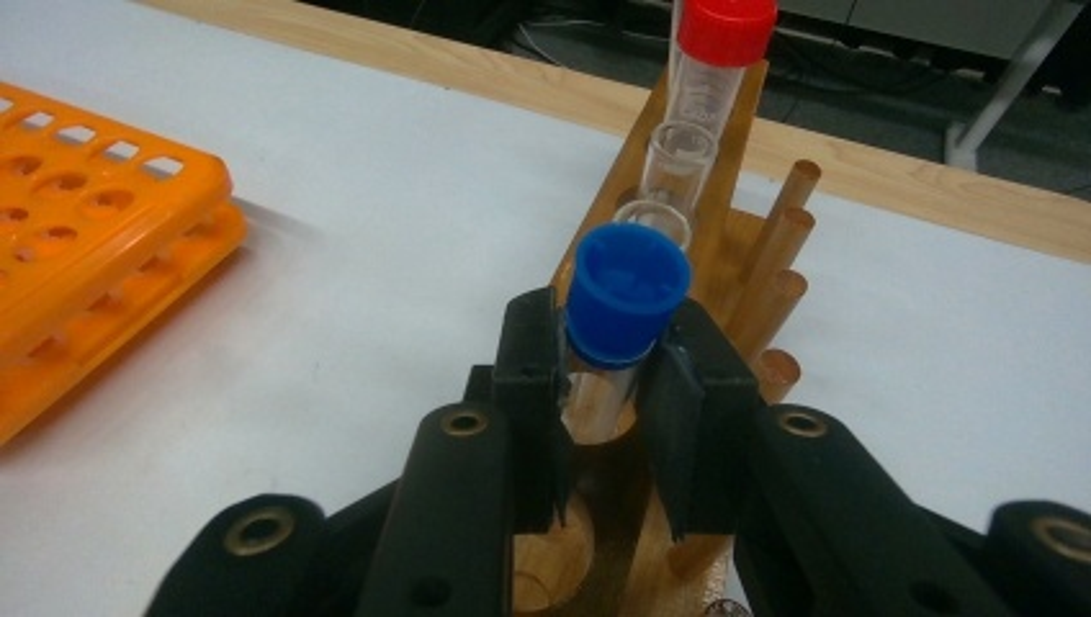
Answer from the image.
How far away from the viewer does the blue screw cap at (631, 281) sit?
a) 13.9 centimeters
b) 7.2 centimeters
b
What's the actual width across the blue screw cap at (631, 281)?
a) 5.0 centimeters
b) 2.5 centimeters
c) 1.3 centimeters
c
